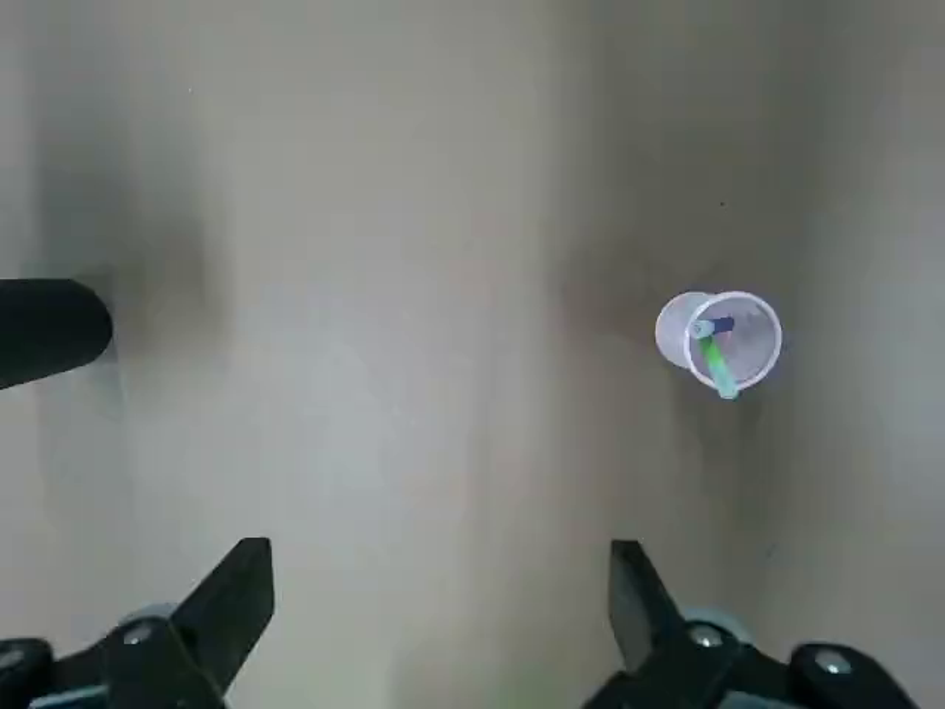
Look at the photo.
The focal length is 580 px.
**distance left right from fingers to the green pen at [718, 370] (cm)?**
22.7 cm to the right

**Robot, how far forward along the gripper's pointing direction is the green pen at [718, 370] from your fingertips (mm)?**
379 mm

